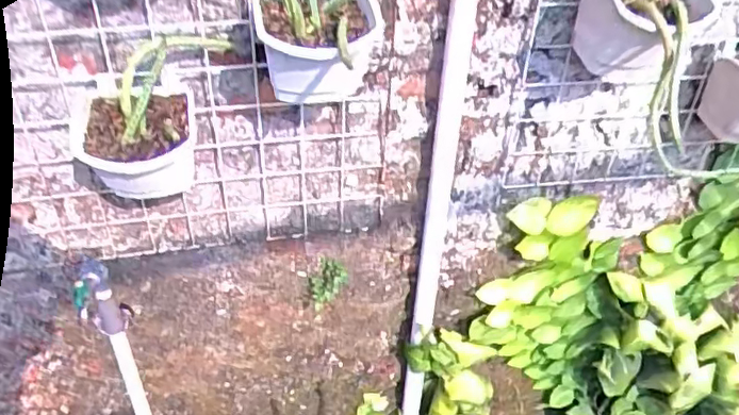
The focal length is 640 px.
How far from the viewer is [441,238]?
41.56 inches

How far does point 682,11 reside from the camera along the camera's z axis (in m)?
0.752

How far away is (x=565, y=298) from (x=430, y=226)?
0.328 meters

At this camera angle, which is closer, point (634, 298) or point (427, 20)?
point (427, 20)

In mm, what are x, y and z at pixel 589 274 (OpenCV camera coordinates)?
(398, 120, 1166)

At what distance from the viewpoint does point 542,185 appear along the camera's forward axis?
40.41 inches

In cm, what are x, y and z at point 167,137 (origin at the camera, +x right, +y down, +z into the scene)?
(-21.4, -7.4, 68.3)

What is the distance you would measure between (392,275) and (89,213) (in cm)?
47.1

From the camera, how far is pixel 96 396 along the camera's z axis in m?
1.097

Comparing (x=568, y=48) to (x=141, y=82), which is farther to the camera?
(x=568, y=48)

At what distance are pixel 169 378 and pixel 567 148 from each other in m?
0.758

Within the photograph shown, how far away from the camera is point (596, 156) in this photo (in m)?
1.009

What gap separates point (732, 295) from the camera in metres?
1.292

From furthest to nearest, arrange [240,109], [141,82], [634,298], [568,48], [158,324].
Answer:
[634,298] → [158,324] → [568,48] → [240,109] → [141,82]

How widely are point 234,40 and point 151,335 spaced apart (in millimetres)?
520

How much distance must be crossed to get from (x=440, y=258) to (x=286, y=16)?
0.533 m

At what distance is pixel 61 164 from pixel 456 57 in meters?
0.530

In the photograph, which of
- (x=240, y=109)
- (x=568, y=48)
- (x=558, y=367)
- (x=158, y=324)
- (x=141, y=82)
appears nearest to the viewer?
(x=141, y=82)

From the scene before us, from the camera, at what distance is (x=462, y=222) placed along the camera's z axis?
3.403 ft

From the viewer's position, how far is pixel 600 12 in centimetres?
76.2

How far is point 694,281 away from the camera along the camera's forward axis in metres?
1.223

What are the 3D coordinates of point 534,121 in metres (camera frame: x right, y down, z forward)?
(0.245, -0.128, 0.960)
